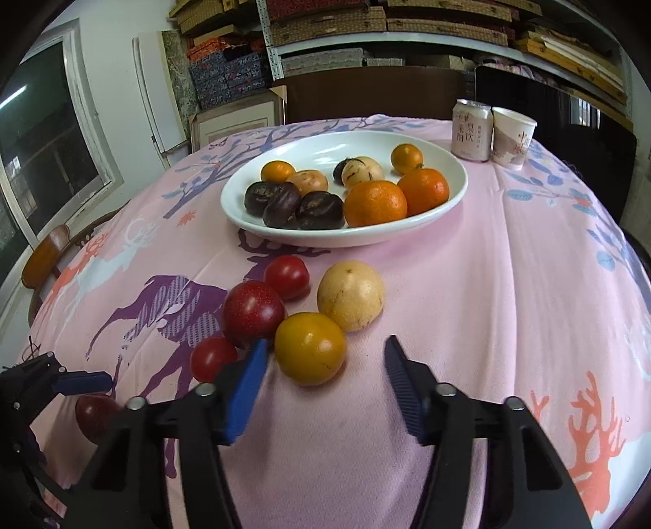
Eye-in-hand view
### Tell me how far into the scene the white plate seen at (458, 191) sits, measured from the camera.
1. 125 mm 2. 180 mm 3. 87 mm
2. 180 mm

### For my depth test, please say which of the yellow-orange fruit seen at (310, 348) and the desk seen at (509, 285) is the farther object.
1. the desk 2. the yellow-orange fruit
1. the desk

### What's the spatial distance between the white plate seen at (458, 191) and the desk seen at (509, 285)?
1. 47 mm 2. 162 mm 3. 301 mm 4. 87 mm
4. 87 mm

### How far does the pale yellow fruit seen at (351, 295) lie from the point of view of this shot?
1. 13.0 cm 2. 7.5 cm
1. 13.0 cm

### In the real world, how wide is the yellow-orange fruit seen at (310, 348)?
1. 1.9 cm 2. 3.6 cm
2. 3.6 cm

